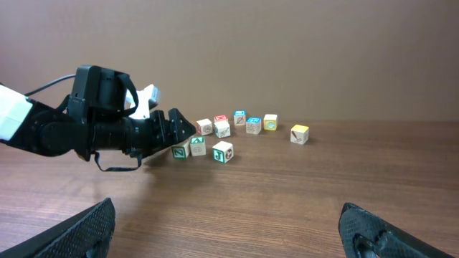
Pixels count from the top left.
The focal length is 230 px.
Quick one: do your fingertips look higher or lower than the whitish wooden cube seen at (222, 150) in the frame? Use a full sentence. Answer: In the frame, the fingertips appear lower than the whitish wooden cube seen at (222, 150).
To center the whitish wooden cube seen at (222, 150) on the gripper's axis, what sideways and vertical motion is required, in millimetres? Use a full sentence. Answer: In the end effector's frame, pointing the fingers straight at the whitish wooden cube seen at (222, 150) calls for a shift of 11 millimetres left and 157 millimetres down.
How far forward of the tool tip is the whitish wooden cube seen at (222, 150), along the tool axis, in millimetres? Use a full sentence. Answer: Along where the gripper points, the separation between its tips and the whitish wooden cube seen at (222, 150) is 325 millimetres.
